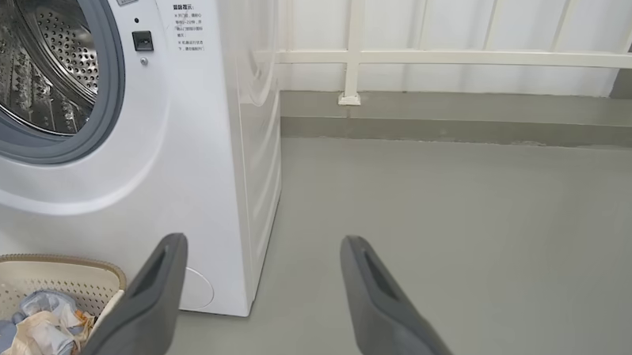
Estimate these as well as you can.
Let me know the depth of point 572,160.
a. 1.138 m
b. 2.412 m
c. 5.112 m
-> a. 1.138 m
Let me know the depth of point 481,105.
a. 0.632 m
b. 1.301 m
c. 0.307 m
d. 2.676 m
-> b. 1.301 m
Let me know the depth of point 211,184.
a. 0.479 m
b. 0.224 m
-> a. 0.479 m
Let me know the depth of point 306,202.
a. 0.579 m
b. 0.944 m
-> b. 0.944 m
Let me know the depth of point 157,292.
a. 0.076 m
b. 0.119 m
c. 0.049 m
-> a. 0.076 m
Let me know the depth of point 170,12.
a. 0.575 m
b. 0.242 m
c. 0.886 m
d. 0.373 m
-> d. 0.373 m
